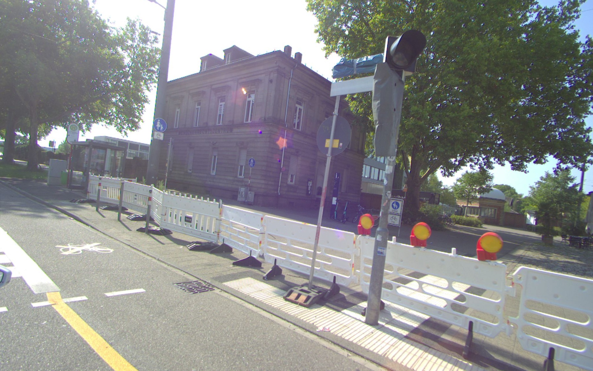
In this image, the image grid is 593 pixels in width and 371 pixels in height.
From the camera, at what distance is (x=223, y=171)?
23136 millimetres

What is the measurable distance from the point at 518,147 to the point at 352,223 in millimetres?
16439

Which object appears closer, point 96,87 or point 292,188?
point 292,188

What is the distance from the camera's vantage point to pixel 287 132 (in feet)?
69.7

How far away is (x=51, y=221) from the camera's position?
8032 millimetres

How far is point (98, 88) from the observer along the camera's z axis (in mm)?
26798

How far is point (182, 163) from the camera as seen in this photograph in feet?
88.7

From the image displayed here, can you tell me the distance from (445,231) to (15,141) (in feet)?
157

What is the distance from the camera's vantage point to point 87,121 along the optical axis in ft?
116

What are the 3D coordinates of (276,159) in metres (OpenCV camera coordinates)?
(-1.44, -2.22, 20.65)

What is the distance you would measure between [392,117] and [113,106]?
36.9m

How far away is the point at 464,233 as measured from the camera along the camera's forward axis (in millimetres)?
22100

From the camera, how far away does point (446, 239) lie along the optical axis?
53.7 ft

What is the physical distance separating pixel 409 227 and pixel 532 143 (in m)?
9.01

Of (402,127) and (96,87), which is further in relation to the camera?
(96,87)

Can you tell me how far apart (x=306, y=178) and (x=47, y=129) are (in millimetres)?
63562

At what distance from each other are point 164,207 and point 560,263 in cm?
1537

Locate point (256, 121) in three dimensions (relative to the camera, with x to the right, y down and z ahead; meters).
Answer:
(-2.90, -4.87, 21.31)

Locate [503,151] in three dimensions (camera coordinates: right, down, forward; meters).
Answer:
(17.72, -3.50, 26.20)

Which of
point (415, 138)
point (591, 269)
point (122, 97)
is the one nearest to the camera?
point (591, 269)

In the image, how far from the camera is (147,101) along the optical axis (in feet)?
115

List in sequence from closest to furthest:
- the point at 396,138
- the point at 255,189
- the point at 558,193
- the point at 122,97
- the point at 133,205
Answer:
the point at 396,138
the point at 133,205
the point at 255,189
the point at 122,97
the point at 558,193

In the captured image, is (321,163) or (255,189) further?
(321,163)
